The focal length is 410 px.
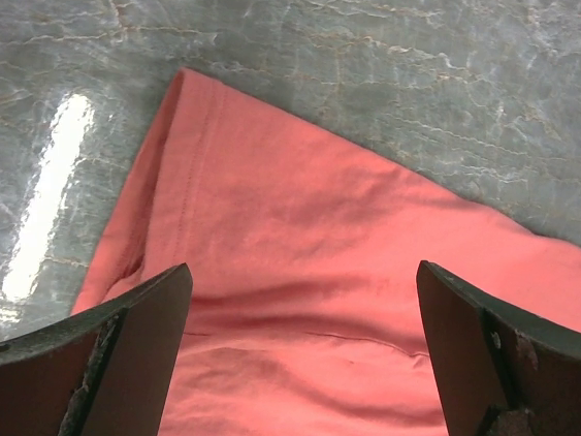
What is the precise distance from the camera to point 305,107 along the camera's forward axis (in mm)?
235

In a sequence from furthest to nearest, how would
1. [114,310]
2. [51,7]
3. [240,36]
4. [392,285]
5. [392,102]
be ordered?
[392,285], [392,102], [240,36], [51,7], [114,310]

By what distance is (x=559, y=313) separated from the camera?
0.346 meters

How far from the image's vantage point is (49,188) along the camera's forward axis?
0.203 meters

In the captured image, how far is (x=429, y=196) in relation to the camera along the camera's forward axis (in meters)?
0.273

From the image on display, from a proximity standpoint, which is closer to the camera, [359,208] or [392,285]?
[359,208]

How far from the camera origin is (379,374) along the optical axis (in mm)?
292

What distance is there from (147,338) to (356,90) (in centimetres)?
18.8

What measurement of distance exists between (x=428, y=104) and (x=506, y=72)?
67mm

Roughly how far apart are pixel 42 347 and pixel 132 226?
0.147 m

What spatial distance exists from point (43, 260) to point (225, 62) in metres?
0.139

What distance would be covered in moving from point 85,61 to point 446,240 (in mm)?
245

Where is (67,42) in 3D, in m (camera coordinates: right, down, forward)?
(-0.103, -0.081, 0.191)

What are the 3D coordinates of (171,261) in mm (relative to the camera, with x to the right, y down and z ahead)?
(-60, 22, 209)

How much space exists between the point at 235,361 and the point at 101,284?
3.65 inches

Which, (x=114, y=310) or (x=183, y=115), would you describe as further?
(x=183, y=115)

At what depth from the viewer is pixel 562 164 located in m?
0.316

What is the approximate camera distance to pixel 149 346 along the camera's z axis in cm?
11.2

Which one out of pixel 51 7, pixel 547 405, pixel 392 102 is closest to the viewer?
pixel 547 405

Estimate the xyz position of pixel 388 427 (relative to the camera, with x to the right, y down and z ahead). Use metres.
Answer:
(0.074, 0.157, 0.296)

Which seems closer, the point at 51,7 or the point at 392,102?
the point at 51,7

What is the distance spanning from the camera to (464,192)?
0.289 meters

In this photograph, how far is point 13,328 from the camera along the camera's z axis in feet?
0.699
